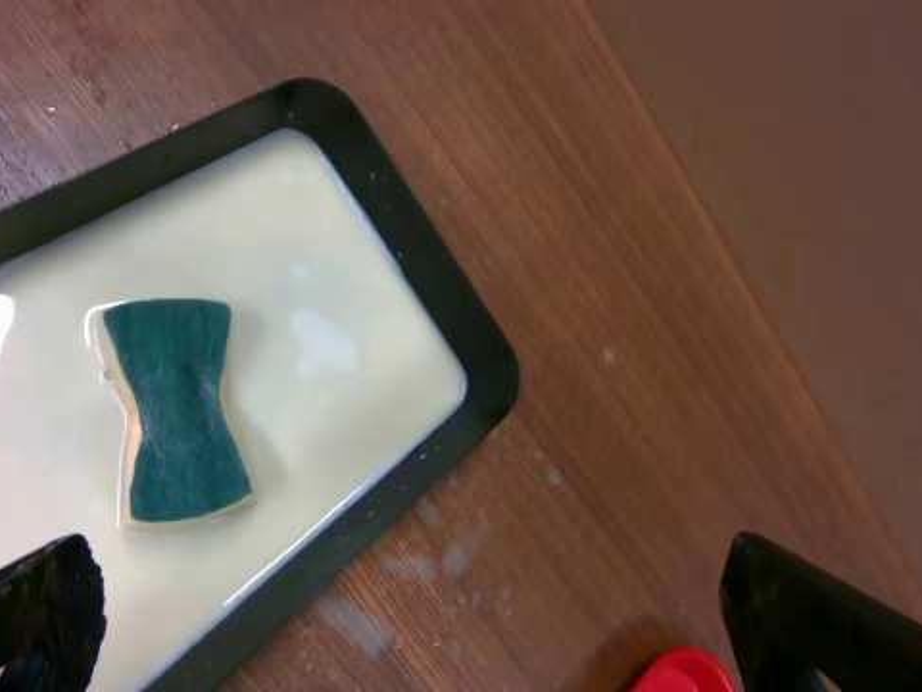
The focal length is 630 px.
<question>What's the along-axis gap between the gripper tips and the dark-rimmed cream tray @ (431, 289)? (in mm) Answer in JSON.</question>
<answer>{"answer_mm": 235}</answer>
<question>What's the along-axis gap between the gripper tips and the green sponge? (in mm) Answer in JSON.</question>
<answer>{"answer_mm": 140}</answer>
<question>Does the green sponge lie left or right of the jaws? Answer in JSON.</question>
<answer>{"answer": "left"}</answer>
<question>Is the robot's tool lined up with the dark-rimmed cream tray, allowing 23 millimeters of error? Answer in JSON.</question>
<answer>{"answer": false}</answer>
